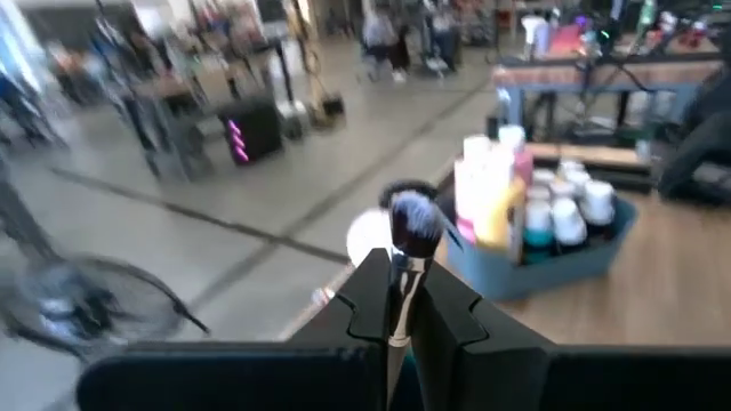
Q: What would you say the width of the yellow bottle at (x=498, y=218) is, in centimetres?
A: 4.3 centimetres
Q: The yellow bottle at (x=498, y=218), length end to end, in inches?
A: 4.0 inches
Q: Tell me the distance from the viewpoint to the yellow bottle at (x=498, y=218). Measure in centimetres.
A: 37.3 centimetres
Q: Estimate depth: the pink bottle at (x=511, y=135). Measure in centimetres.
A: 42.4 centimetres
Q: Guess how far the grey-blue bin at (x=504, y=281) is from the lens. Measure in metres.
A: 0.395 metres
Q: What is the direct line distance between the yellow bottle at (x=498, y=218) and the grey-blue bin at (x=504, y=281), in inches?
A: 2.9 inches
